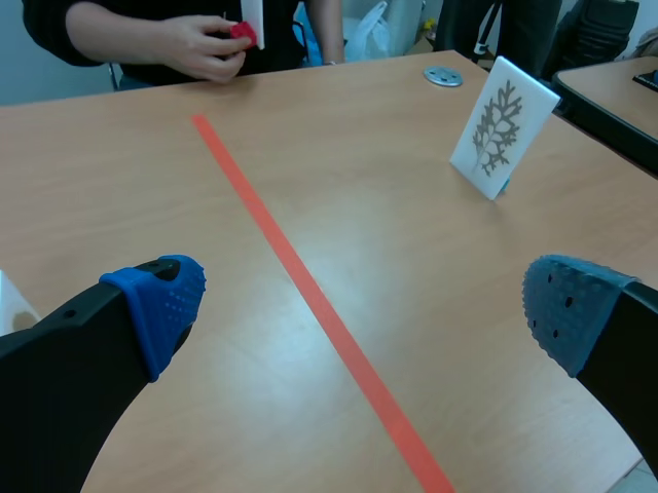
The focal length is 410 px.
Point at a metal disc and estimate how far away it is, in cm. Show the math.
Position in the image: (443, 75)
Edge pixels: (423, 72), (463, 80)
Span in the image = sqrt((463 - 423)**2 + (80 - 72)**2) = 41 px
Real span ~ 7.2 cm
Distance from the camera = focal length * real span / span in the image = 410 * 7.2 / 41 = 72.0 cm
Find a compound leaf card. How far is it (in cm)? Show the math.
Position in the image: (500, 129)
Edge pixels: (465, 178), (530, 76)
Span in the image = sqrt((530 - 465)**2 + (178 - 76)**2) = 121 px
Real span ~ 14.6 cm
Distance from the camera = focal length * real span / span in the image = 410 * 14.6 / 121 = 49.5 cm
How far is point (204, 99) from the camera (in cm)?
58.0
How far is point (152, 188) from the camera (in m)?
0.448
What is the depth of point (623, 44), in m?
1.659
